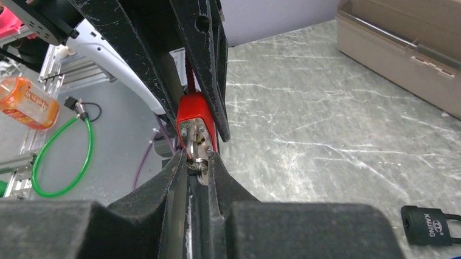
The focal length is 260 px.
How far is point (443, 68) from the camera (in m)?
0.420
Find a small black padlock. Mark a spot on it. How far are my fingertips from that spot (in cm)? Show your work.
Where the fingertips would meet: at (198, 157), depth ≈ 14.9 cm
Small black padlock: at (424, 221), depth ≈ 39.2 cm
Ahead = object depth - fingertip depth = 39.2 - 14.9 = 24.3 cm
Right of the fingertips ≈ 33.1 cm
Down from the fingertips ≈ 12.7 cm
Distance = sqrt(ahead^2 + right^2 + down^2) = sqrt(24.3^2 + 33.1^2 + 12.7^2) = 43.0 cm
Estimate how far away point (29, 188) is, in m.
0.683
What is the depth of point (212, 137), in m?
0.157
